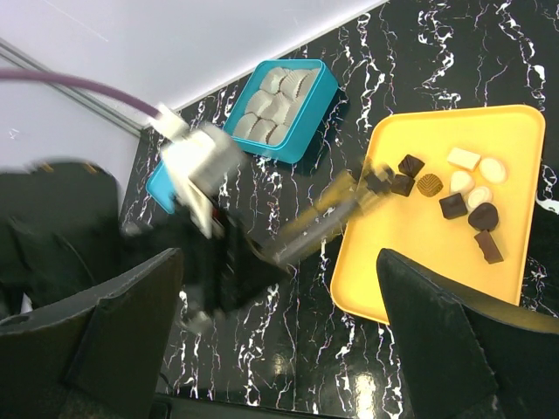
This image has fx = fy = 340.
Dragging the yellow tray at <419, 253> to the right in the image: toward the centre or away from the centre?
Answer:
Away from the centre.
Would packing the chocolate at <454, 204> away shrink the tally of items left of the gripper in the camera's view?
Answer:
No.
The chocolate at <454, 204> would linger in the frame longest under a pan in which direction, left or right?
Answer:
Right.
